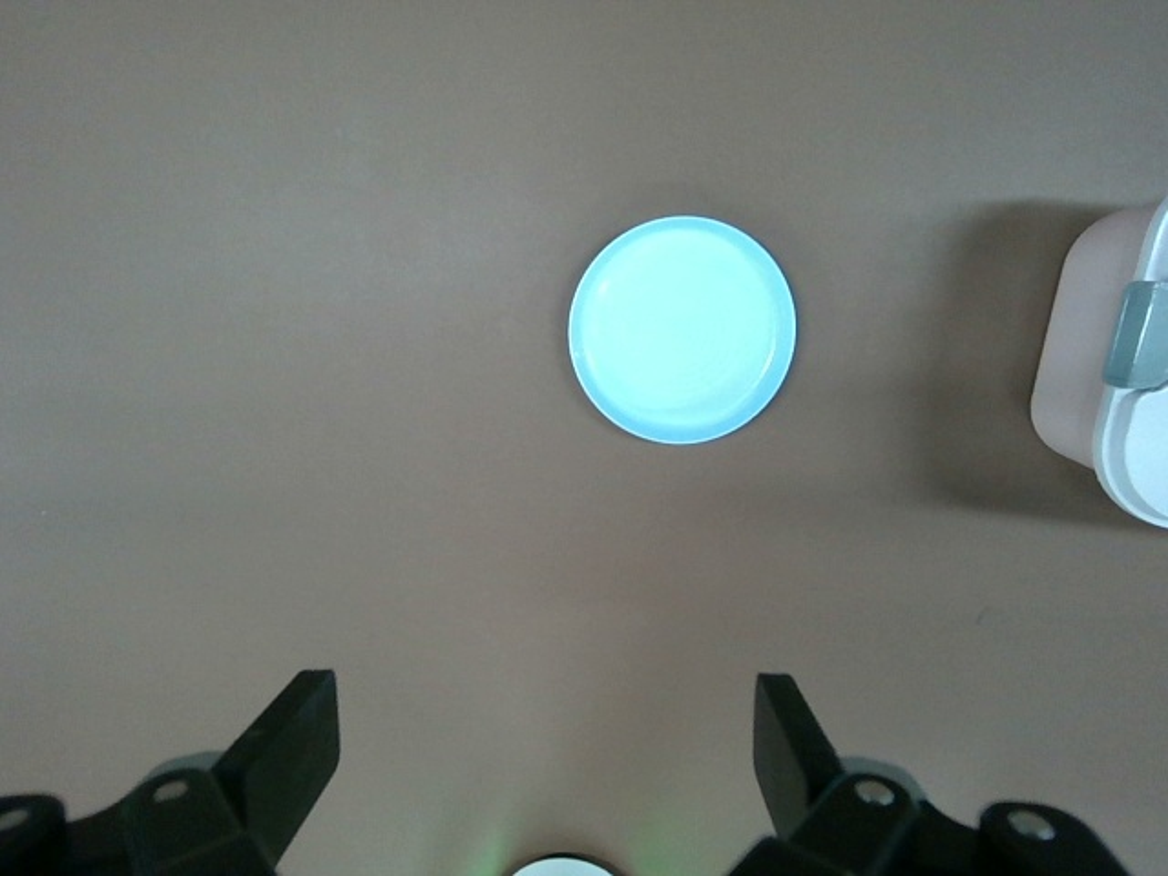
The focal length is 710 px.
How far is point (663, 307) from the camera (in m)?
0.59
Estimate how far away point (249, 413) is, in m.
0.64
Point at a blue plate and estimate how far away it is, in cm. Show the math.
Pixel: (683, 309)
Endpoints: (568, 330), (794, 330)
Span in the image = 794 - 568 = 226 px
Real span ≈ 18.5 cm
Depth = focal length * real span / span in the image = 710 * 18.5 / 226 = 58.1 cm
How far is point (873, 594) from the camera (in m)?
0.63
